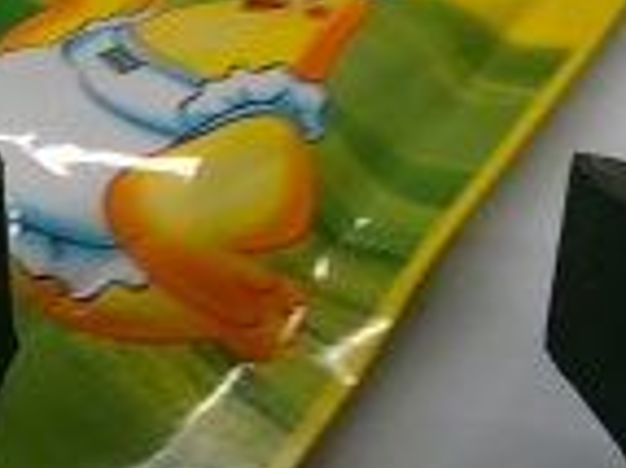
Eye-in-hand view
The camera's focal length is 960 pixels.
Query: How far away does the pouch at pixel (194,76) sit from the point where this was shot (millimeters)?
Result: 135 millimeters.
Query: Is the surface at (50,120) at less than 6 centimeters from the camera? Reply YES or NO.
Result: NO.
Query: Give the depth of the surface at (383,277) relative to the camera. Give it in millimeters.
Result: 128 millimeters.
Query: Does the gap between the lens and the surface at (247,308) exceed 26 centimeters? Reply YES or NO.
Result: NO.
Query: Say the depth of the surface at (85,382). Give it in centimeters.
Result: 11.5 centimeters.
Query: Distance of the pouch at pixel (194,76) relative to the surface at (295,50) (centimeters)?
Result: 1.6 centimeters.
